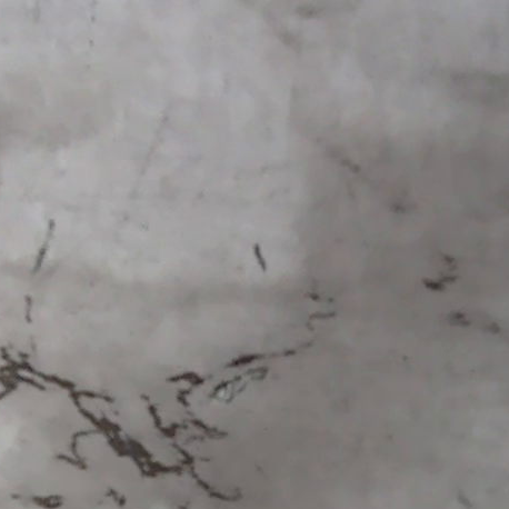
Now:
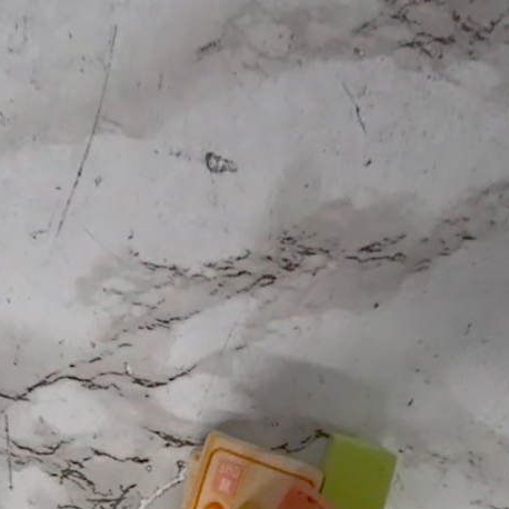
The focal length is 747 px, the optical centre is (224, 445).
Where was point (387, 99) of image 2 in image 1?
out of view
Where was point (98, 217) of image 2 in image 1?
out of view
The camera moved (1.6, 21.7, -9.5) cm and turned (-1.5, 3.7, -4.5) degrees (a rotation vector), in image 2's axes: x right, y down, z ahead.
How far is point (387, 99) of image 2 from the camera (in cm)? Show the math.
Match in image 1: out of view, so can't triangulate
Depth by eye ≈ 19.6 cm
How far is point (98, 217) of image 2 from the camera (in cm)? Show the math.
Match in image 1: out of view, so can't triangulate
Depth by eye ≈ 20.5 cm
